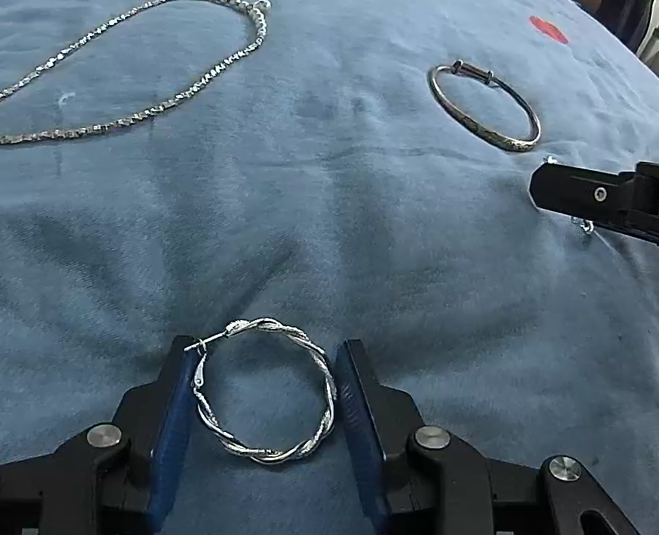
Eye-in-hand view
The camera sees pixel (224, 176) at a depth of 141 millimeters.
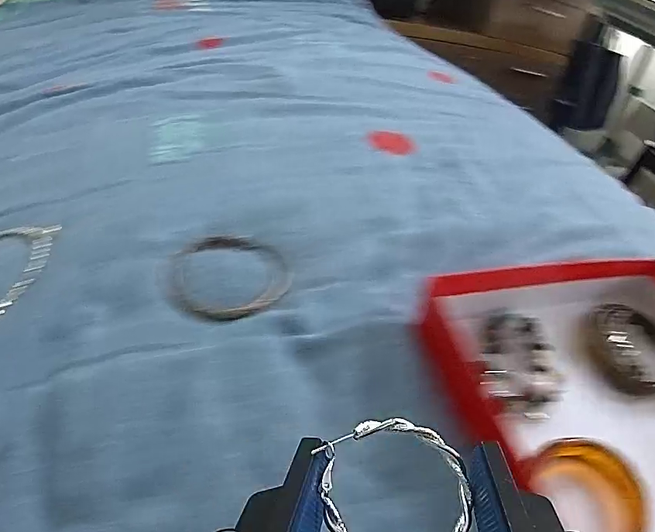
The camera sees pixel (273, 122) at a depth of 455 millimeters.
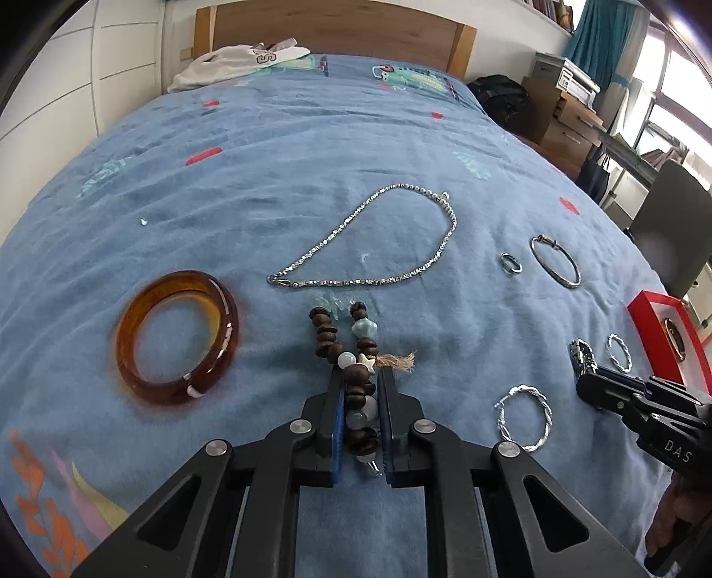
The camera sees pixel (532, 286) at a depth of 185 millimeters.
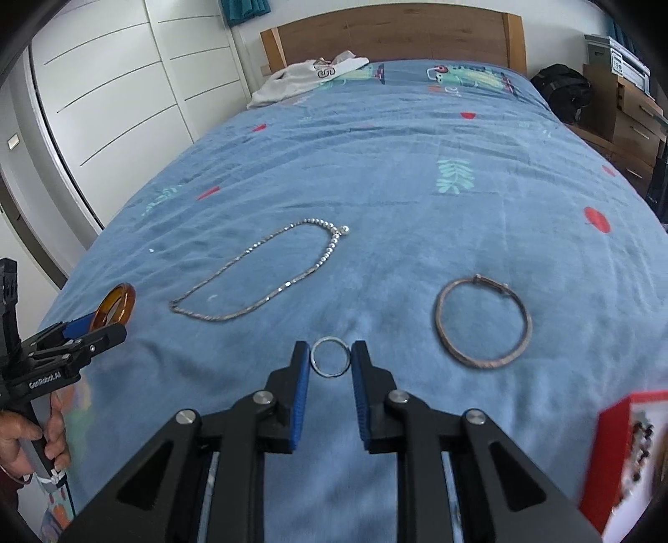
The camera sees pixel (231, 134) at a depth of 643 millimeters.
